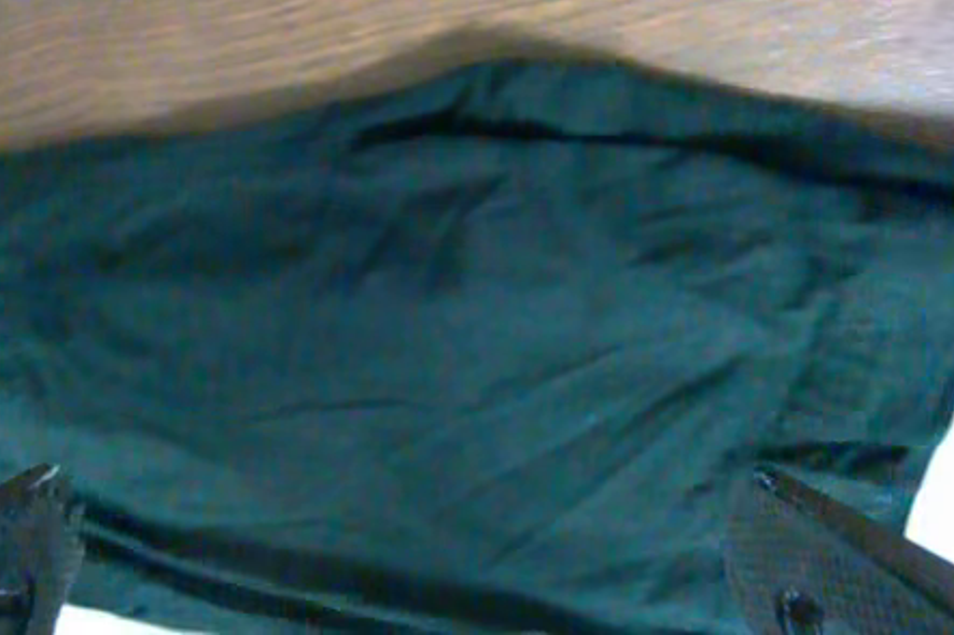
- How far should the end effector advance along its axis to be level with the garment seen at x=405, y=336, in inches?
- Looks like 8.0 in.
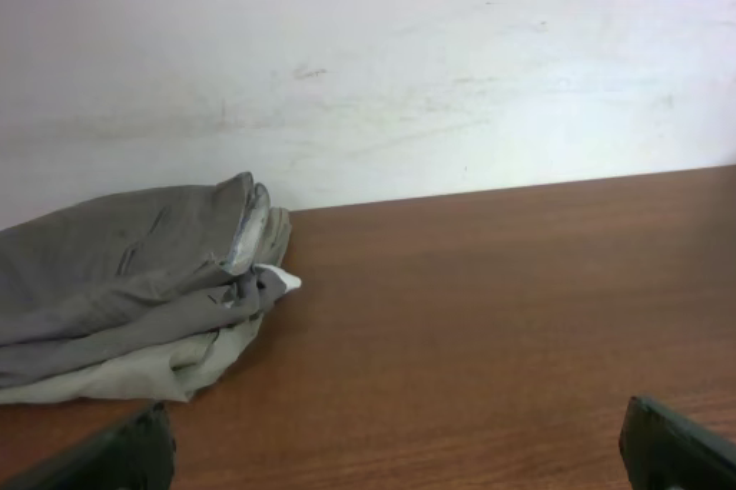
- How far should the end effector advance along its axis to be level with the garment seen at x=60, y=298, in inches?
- Looks like 9.0 in.
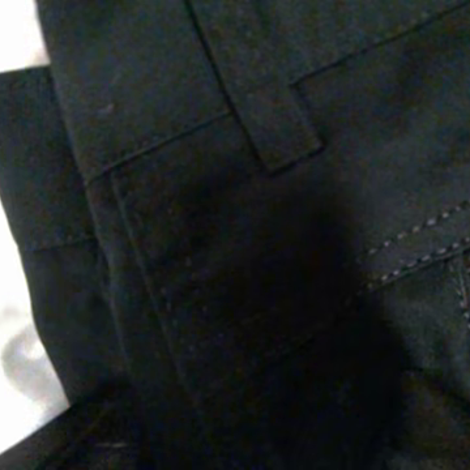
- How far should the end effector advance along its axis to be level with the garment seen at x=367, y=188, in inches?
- Looks like 0.4 in.
